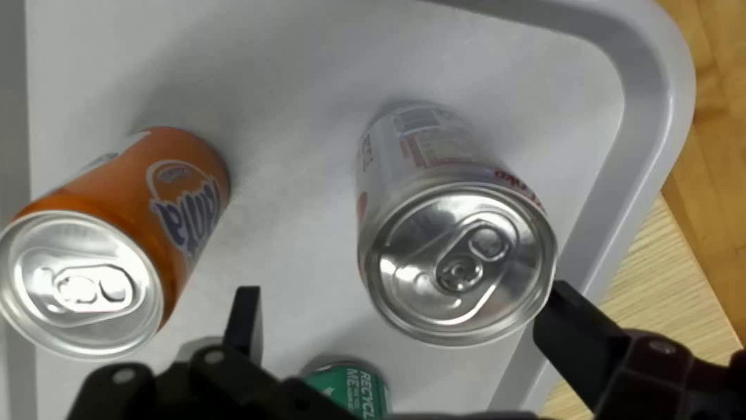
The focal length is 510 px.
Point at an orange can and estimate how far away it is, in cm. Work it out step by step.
Position in the image: (121, 231)
Endpoints: (75, 178), (166, 320)
Apparent size = √((166 - 75)² + (320 - 178)²) = 169 px
Real size ≈ 5.4 cm
Depth = focal length · real size / apparent size = 510 · 5.4 / 169 = 16.3 cm
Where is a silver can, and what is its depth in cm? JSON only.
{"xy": [458, 270], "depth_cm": 14.6}
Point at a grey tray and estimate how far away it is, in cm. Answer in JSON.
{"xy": [299, 92], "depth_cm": 22.9}
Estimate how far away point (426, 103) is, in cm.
22.8
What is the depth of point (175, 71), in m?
0.229
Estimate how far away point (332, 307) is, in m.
0.277
